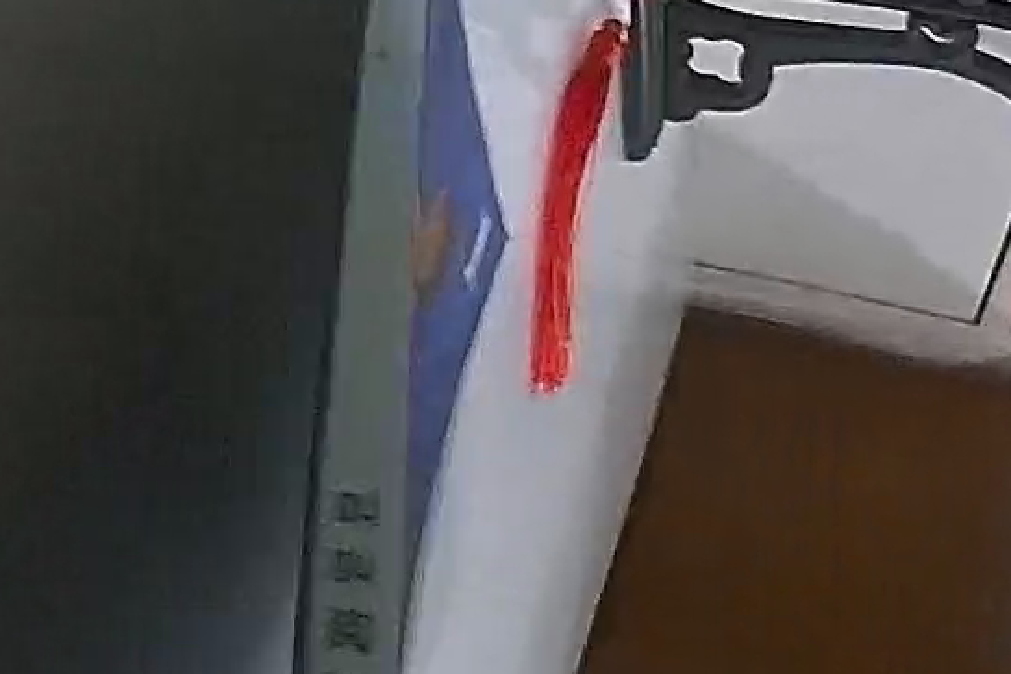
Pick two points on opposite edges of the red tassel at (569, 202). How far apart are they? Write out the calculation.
Physical size ≈ 11.8 cm
Edge pixels: (537, 393), (600, 20)
Apparent size = √((600 - 537)² + (393 - 20)²) = 378 px
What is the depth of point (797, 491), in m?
0.606
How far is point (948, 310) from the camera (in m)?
0.587
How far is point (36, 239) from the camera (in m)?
0.124
